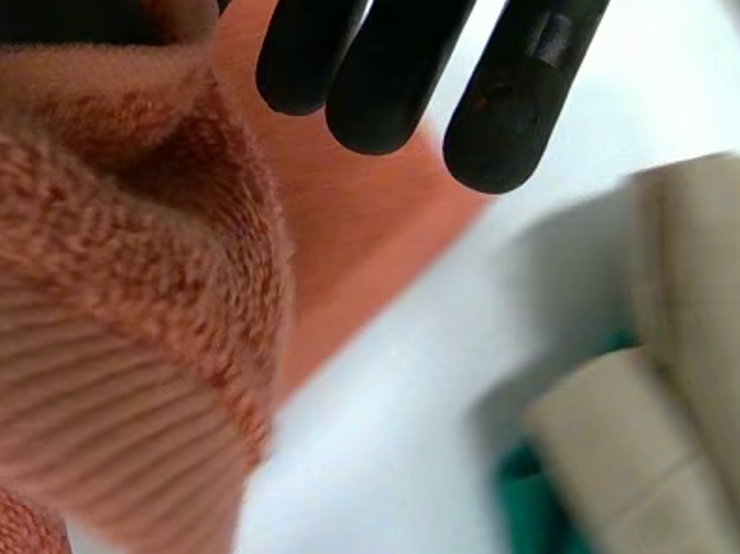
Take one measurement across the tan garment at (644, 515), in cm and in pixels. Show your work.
Actual size ≈ 3.5 cm
Opposite edges: (592, 544), (714, 478)
Size in pixels = √((714 - 592)² + (544 - 478)²) = 139 px
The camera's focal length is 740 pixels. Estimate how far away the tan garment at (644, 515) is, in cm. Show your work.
Depth = focal length × actual size / size in pixels = 740 × 3.5 / 139 = 18.6 cm
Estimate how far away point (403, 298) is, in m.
0.249
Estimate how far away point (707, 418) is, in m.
0.189
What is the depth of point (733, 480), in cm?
18.3
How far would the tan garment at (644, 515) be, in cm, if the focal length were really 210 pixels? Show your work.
Depth = focal length × actual size / size in pixels = 210 × 3.5 / 139 = 5.3 cm
